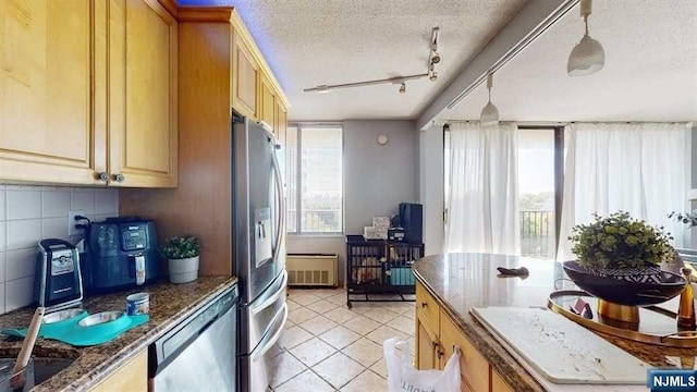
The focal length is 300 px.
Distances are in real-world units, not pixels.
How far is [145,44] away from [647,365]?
81.3 inches

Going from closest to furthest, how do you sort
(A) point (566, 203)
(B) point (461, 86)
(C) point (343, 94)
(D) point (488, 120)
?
(D) point (488, 120) < (B) point (461, 86) < (C) point (343, 94) < (A) point (566, 203)

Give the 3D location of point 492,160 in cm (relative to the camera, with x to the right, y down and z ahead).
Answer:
(178, -44, 372)

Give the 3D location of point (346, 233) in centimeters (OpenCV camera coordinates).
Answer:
(-2, 51, 410)

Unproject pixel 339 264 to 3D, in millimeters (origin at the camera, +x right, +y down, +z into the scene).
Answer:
(-125, 923, 4094)

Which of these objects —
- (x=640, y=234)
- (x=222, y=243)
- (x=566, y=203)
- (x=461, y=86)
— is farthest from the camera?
(x=566, y=203)

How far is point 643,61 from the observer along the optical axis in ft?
6.96

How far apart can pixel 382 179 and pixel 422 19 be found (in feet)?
8.26

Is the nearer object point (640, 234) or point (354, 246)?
point (640, 234)

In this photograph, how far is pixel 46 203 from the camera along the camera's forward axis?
4.15 ft

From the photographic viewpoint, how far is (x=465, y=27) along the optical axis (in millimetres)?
1801

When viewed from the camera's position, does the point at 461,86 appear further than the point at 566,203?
No

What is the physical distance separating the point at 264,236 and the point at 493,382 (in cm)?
134

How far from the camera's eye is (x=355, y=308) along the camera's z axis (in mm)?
3307

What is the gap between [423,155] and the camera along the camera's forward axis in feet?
12.5

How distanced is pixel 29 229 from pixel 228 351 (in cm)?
95

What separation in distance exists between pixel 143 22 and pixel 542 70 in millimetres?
2545

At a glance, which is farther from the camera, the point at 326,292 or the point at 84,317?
the point at 326,292

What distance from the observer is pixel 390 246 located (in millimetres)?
3502

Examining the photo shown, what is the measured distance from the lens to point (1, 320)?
1.03 meters

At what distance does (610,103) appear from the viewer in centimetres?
308

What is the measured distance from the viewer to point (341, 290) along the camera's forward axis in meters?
3.91

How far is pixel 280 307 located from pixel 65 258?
1.22m
